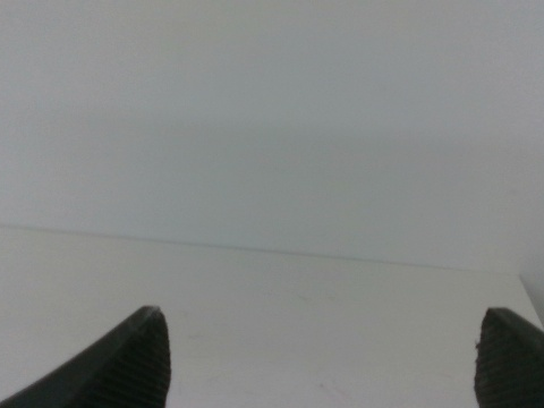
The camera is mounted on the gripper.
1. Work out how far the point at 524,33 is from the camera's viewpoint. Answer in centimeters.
52.0cm
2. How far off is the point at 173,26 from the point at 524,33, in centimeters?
36.6cm
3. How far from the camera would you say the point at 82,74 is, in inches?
23.3in
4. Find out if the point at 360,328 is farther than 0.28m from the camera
yes
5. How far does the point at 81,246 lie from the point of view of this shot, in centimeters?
64.7cm
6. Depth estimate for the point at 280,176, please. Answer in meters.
0.611m
